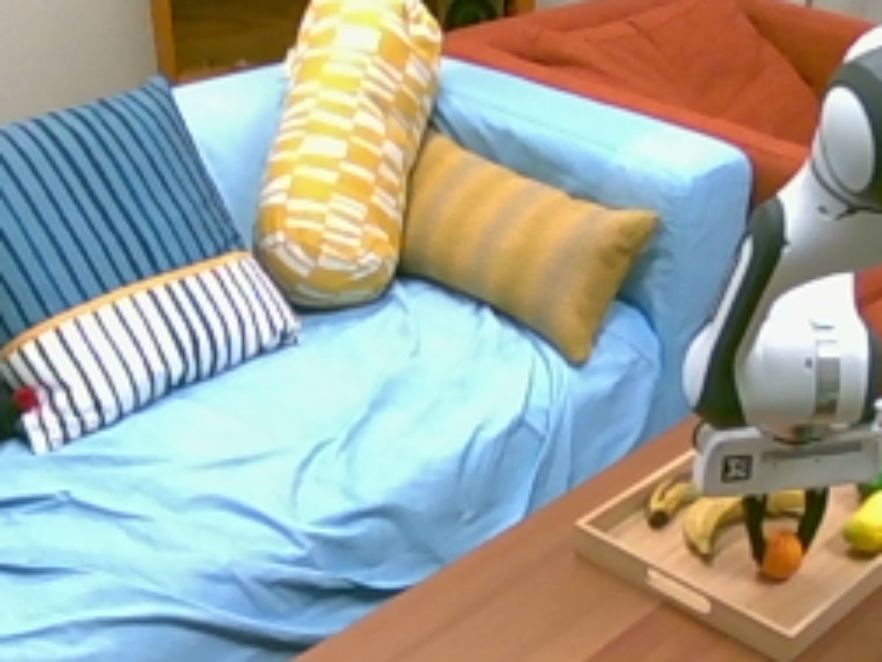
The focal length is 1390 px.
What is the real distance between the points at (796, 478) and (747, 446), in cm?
7.1
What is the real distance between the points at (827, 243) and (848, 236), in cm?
1.8
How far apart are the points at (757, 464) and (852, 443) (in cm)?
10.1
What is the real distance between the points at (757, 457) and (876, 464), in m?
0.13
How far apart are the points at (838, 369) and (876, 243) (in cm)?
17.8
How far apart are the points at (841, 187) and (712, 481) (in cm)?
41.7
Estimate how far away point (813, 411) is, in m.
1.26
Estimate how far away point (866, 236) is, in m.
1.08
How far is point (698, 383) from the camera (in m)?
1.27
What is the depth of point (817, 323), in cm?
126.8
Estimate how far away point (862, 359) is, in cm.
124.5
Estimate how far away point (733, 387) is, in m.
1.23
